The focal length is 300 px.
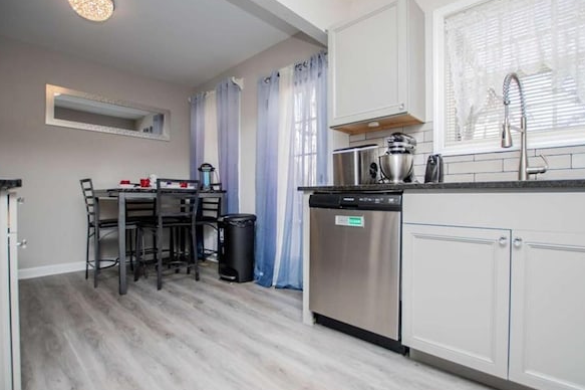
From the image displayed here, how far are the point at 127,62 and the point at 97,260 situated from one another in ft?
7.51

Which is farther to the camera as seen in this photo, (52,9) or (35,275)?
(35,275)

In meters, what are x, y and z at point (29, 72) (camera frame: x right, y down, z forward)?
(-2.72, -1.26, 3.16)

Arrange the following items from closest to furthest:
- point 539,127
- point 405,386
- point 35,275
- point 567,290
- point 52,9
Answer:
1. point 567,290
2. point 405,386
3. point 539,127
4. point 52,9
5. point 35,275

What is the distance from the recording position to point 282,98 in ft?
9.87

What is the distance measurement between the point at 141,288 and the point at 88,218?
1.13 metres

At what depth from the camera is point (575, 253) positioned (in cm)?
109

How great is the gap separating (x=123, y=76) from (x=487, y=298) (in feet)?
14.1

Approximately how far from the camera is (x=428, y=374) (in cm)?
139

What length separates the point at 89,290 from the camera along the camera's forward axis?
8.69 feet

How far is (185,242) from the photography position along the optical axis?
398 cm

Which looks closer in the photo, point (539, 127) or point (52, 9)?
point (539, 127)

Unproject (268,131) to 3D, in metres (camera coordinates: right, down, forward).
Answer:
(-0.24, -0.65, 3.09)

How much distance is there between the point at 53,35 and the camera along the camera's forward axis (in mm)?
3003

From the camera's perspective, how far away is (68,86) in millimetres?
3381

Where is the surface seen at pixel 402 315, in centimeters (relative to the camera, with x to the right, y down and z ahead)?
(56, 61, 151)

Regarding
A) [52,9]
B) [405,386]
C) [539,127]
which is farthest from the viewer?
[52,9]

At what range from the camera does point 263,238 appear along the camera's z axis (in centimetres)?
307

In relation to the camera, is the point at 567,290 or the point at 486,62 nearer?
the point at 567,290

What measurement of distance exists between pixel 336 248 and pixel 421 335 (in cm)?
61

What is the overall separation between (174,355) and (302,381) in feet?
2.32

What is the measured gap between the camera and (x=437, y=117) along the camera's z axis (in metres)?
1.98

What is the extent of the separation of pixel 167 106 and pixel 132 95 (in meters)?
0.43
